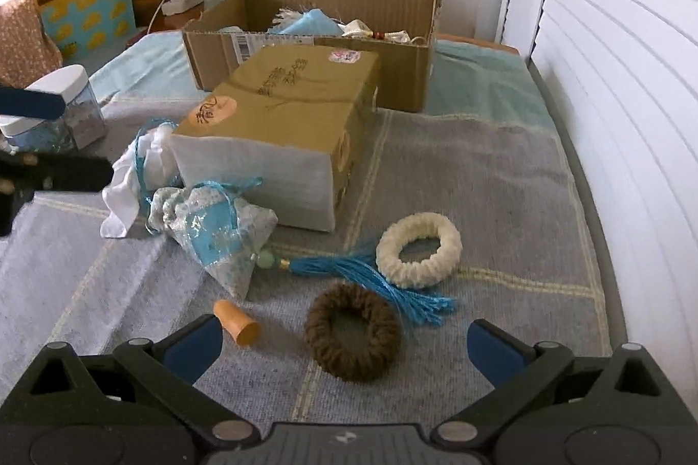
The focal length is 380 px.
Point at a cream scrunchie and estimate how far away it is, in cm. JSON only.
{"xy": [417, 226], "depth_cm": 20.4}
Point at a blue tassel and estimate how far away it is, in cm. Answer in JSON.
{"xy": [417, 307], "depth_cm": 17.9}
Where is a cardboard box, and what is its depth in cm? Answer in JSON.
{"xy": [215, 53], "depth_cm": 30.3}
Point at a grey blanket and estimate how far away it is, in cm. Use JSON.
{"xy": [53, 282], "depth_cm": 19.5}
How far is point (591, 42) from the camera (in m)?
0.255
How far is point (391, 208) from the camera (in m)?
0.228
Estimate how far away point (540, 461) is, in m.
0.045
